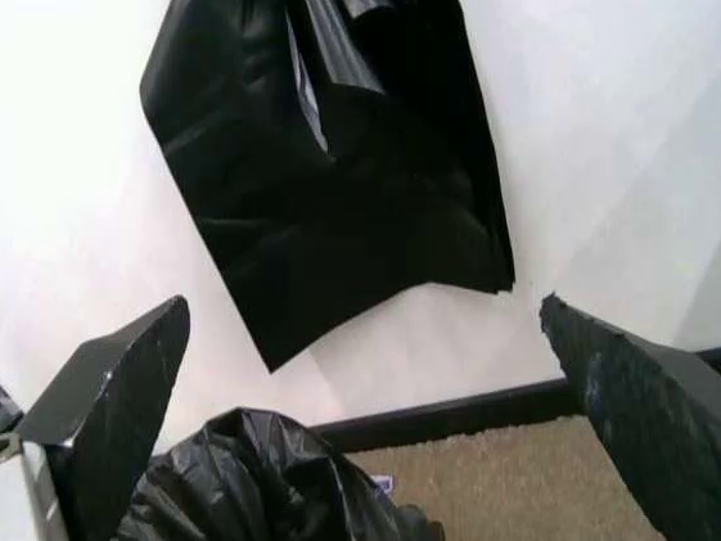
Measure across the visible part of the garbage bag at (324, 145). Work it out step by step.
Actual span ≈ 28.3 cm
Edges: (183, 193), (480, 93)
Span in the image = √((480 − 183)² + (193 − 93)²) = 313 px
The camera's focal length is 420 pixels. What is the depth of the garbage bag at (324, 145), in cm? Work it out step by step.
Depth = focal length × actual span ÷ span in the image = 420 × 28.3 ÷ 313 = 38.0 cm
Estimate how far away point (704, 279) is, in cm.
43.8
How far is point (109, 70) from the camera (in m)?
0.463
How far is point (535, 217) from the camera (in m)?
0.444
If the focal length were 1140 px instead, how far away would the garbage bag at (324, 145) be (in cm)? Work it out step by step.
Depth = focal length × actual span ÷ span in the image = 1140 × 28.3 ÷ 313 = 103.1 cm
